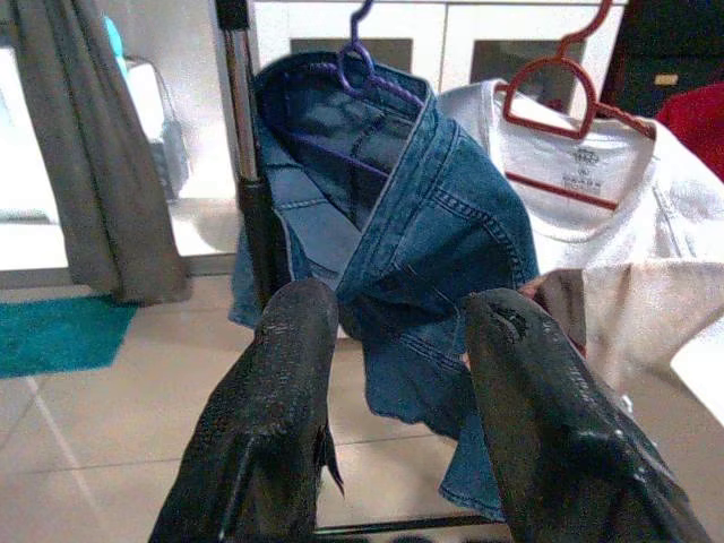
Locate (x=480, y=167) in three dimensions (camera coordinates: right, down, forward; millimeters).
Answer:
(72, -66, 303)

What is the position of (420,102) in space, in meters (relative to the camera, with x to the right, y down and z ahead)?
(0.038, -0.126, 0.350)

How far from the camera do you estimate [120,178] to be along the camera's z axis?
48.82 inches

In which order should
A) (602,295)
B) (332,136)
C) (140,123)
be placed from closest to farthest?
(602,295) < (332,136) < (140,123)

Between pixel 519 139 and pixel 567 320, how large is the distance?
0.21 meters

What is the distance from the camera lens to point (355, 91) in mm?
390

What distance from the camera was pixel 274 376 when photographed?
66mm

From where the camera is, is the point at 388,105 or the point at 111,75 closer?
the point at 388,105

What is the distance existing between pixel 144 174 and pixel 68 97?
245 mm

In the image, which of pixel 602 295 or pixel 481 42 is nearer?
pixel 602 295

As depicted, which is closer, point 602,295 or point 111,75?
point 602,295

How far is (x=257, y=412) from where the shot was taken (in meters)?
0.06

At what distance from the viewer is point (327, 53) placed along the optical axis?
391 mm

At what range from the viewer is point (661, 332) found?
31.1cm

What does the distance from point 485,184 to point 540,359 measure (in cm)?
25.2

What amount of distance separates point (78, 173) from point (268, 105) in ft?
3.40

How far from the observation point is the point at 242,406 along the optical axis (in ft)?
0.20

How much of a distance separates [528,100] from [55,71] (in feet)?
3.81

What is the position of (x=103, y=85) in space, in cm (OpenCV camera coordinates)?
(-66.1, -45.6, 113.8)

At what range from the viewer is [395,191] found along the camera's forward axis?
0.31 metres

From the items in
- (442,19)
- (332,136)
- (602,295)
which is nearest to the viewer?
(602,295)

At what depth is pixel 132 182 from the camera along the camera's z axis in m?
1.26

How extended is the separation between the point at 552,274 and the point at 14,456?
4.034 feet
